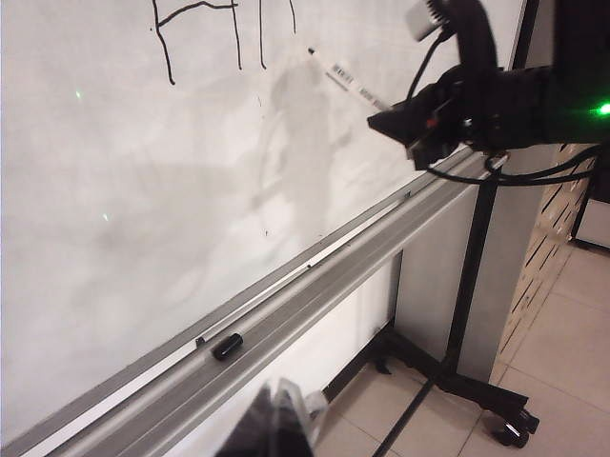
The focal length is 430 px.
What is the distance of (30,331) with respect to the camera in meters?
0.318

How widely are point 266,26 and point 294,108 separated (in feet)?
0.291

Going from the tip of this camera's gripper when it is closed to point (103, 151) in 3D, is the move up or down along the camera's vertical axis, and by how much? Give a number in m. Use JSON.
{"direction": "up", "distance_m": 0.094}

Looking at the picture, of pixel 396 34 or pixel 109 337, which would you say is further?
pixel 396 34

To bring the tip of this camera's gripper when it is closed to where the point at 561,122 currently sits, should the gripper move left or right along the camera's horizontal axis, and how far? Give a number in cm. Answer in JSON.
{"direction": "right", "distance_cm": 17.9}

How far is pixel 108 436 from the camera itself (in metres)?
0.387

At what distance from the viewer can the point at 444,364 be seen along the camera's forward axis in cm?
147.7

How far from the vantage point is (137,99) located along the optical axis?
32.0cm

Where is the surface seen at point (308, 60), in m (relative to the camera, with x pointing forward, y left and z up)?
(0.450, 0.005, 0.176)

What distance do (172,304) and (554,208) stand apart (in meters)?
1.361

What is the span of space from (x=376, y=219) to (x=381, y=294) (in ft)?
3.031

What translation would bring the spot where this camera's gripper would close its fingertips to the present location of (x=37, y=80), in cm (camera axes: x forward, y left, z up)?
(17.0, 15.9, 12.9)

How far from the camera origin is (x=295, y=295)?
556mm

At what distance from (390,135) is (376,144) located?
0.795 feet

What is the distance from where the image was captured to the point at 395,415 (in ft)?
4.947

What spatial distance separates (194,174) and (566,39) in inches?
11.66

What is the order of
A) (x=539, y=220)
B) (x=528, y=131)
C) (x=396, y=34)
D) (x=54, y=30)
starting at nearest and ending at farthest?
(x=54, y=30) < (x=528, y=131) < (x=396, y=34) < (x=539, y=220)

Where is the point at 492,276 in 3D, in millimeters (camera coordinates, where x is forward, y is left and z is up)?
(1320, -545, -143)

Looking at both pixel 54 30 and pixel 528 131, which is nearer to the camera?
pixel 54 30

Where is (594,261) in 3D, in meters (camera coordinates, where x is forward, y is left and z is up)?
(2.318, -1.499, -0.169)

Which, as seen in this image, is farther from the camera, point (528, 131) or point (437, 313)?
point (437, 313)

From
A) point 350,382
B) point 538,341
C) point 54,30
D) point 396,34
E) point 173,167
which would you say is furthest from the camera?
point 538,341

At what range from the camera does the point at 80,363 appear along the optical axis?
362mm

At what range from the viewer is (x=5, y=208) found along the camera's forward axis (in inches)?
10.88

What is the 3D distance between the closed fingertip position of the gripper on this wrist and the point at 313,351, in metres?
1.272

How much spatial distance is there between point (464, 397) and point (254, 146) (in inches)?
54.11

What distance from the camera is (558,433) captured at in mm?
1438
